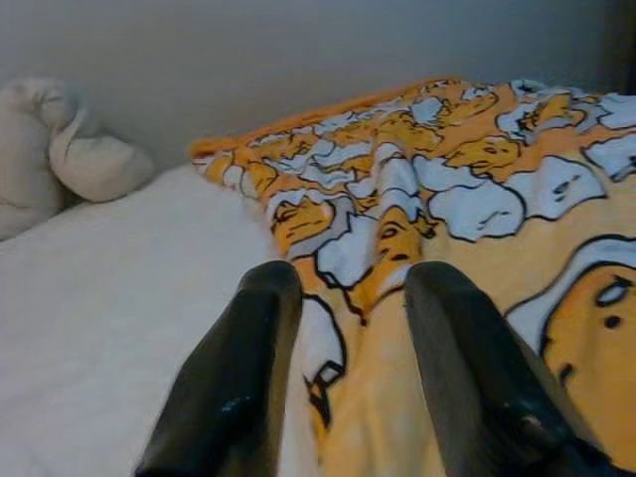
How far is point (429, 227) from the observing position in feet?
1.451

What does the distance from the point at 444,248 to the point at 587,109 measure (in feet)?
1.376

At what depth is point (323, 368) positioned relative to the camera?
28.5 centimetres

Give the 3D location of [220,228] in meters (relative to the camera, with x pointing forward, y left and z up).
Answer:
(0.652, 0.162, 0.018)

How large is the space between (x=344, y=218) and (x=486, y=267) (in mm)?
184

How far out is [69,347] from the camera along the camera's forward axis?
1.537 feet

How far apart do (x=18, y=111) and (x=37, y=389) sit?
745 mm

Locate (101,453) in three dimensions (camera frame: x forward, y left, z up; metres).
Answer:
(0.321, 0.174, -0.171)

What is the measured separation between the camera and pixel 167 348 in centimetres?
41.7

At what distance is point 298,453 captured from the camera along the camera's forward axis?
0.276m

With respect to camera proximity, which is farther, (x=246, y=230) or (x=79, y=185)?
(x=79, y=185)

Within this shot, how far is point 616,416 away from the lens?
0.208m

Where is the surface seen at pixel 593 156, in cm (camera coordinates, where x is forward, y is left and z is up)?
(47.2, -32.2, 9.8)

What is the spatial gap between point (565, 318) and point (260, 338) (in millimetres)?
270

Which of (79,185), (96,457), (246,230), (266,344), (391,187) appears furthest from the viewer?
(79,185)

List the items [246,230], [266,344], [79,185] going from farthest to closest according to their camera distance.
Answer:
[79,185]
[246,230]
[266,344]

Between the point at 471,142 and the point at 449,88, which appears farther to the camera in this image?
the point at 449,88

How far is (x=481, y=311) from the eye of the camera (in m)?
0.074

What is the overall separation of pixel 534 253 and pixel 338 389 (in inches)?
8.59

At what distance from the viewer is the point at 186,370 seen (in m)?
0.067

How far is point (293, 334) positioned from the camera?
0.093m

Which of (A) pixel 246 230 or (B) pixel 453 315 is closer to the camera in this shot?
(B) pixel 453 315

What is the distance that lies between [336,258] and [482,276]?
0.139 meters
